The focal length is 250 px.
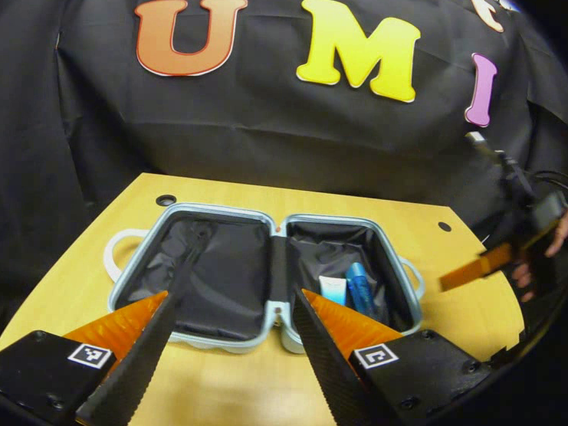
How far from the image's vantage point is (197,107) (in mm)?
535

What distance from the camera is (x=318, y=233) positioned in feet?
1.67

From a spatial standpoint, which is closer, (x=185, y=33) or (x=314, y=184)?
(x=185, y=33)

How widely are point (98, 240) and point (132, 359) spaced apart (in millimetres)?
450

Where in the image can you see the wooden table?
(227, 391)

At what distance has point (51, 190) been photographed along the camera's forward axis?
0.46 m

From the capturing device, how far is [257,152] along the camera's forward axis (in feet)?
2.06

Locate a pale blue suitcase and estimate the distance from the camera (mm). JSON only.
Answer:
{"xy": [264, 322], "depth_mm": 283}

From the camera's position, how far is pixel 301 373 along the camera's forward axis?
0.28 m

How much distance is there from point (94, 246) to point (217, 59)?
562 millimetres

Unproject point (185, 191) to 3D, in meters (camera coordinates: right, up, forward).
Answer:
(-0.258, 0.061, 0.602)

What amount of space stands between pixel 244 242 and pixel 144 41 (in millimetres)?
617

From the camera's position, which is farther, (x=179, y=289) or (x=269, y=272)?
(x=269, y=272)

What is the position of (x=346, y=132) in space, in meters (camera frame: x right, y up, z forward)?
(0.175, 0.239, 0.605)

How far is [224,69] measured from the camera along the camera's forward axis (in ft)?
1.58

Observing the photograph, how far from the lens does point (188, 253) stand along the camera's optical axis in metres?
0.38

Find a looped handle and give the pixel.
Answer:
(116, 253)

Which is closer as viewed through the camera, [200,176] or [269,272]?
[269,272]

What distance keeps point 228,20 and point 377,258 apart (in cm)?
70.4

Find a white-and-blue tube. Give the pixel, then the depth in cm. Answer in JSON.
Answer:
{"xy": [333, 290], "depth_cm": 41.0}

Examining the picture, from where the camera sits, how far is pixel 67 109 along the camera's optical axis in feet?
1.33
